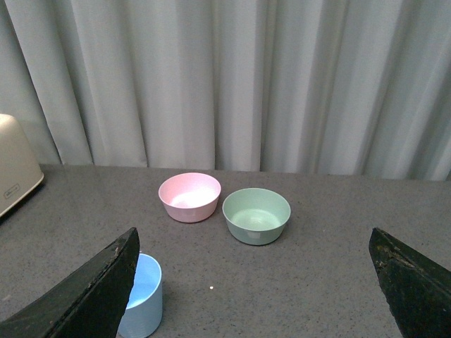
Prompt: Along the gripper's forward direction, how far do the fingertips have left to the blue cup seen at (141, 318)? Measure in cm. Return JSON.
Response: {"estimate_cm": 11.2}

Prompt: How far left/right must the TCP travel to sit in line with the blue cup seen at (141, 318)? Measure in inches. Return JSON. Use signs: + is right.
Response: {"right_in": -4.0}

